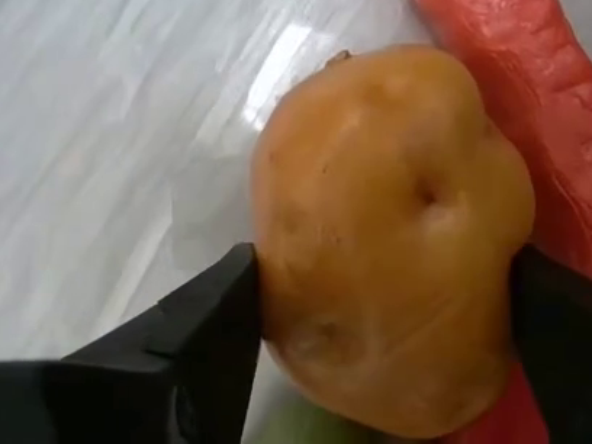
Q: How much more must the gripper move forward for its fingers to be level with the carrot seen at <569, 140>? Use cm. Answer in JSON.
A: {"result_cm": 1.5}
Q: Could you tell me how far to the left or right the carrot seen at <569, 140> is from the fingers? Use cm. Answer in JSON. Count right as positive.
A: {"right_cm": 4.6}
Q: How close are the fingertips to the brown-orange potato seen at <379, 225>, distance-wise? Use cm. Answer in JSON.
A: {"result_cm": 2.6}
